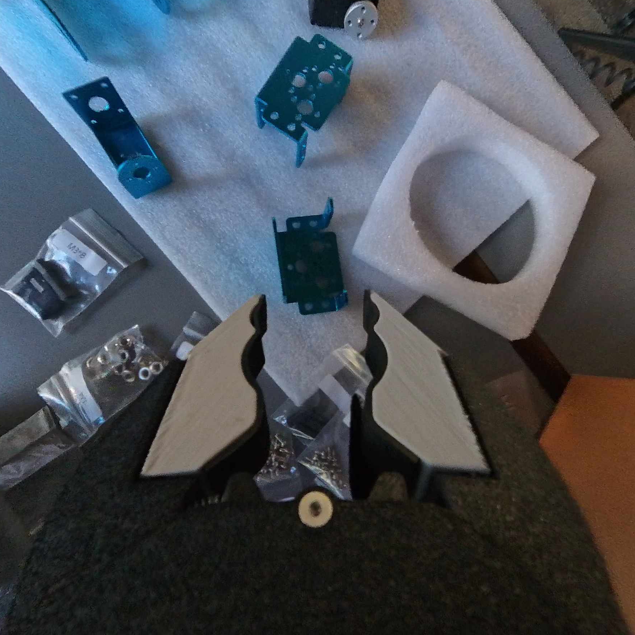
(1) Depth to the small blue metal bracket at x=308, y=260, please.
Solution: 17.0 cm
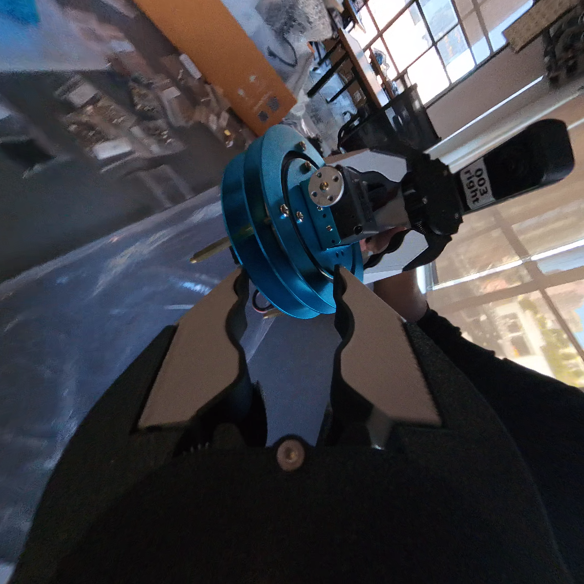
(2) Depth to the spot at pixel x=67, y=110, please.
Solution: 22.0 cm
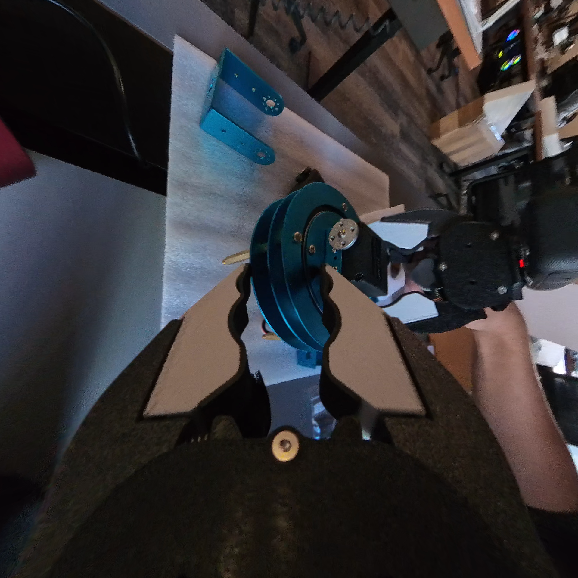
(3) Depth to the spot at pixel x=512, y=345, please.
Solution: 24.5 cm
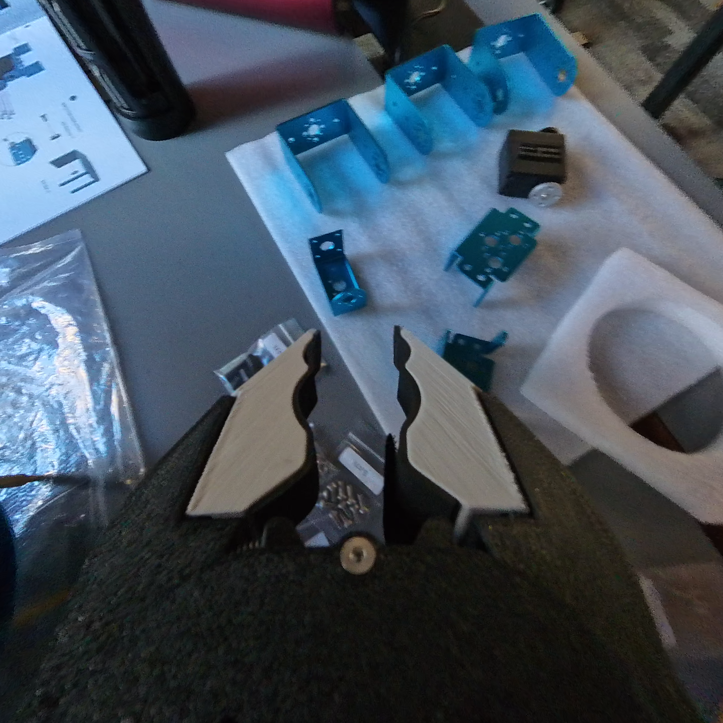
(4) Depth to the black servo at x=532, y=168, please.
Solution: 20.7 cm
